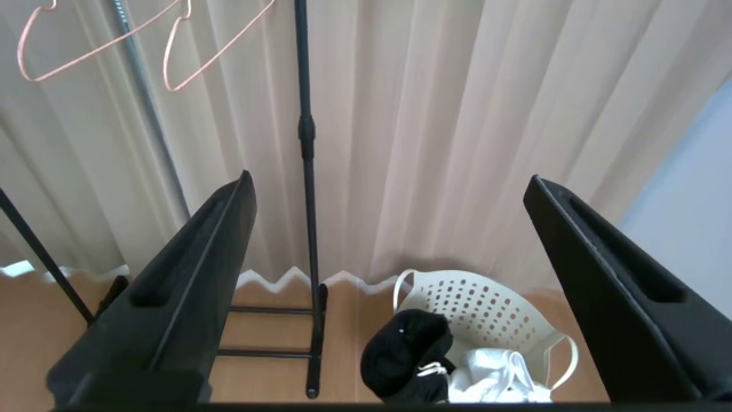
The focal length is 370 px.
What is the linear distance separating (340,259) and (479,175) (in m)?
0.621

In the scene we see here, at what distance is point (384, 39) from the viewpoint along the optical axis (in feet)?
2.742

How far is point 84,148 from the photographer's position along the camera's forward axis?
0.982 metres

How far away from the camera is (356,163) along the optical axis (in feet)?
3.694

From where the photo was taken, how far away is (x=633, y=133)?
101.3 centimetres

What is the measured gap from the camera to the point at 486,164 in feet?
3.532

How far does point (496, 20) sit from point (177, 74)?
2.428ft

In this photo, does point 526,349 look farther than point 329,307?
No

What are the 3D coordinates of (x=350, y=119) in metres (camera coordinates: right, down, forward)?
(-0.040, -0.242, 1.036)

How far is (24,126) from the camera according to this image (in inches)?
37.86

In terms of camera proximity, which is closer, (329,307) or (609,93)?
(609,93)

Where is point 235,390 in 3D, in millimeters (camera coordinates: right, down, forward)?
(-406, 575, 1149)

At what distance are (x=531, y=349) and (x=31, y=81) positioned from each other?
1.440 m

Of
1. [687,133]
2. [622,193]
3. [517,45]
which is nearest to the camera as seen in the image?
[517,45]

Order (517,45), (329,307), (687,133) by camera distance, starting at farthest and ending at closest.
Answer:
(329,307) → (687,133) → (517,45)

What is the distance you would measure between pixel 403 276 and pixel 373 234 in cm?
28.0

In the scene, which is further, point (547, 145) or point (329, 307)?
point (329, 307)

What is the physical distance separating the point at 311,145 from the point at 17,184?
998mm

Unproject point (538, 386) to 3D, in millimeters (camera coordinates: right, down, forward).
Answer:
(402, 418, 857)

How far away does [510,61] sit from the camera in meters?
0.861

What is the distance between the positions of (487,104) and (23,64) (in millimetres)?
1082

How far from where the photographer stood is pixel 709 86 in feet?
2.935

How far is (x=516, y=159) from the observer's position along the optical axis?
1060 mm
